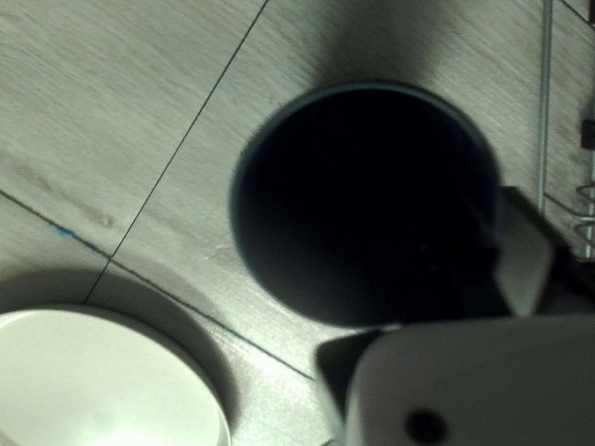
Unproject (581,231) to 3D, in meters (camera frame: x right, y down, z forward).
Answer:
(0.185, 0.006, 0.290)

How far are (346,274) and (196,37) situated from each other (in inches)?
6.76

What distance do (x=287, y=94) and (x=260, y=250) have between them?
0.141 m

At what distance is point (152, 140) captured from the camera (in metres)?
0.290

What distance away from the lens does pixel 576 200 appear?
28.2 centimetres

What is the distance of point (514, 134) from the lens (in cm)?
27.1

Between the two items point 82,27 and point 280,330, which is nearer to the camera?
point 82,27

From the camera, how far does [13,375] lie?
1.235ft

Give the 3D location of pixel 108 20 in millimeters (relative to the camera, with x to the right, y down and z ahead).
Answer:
(-111, -119, 263)

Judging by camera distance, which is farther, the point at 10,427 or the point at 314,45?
the point at 10,427

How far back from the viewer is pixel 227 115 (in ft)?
0.917

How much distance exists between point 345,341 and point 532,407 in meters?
0.048

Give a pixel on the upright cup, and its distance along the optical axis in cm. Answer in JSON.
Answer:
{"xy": [257, 273], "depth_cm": 15.2}

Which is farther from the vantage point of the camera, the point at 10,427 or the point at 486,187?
the point at 10,427

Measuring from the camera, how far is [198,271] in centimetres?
32.6

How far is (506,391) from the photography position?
72 millimetres

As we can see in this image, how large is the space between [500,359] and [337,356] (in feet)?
0.130

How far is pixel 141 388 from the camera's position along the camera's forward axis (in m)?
0.372
